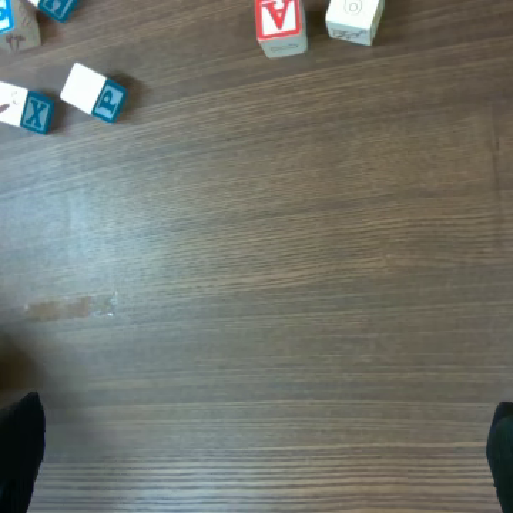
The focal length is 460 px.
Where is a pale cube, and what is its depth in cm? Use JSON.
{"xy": [361, 23], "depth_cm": 29.5}
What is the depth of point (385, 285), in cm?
32.2
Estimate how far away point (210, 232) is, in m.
0.35
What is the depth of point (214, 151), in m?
0.35
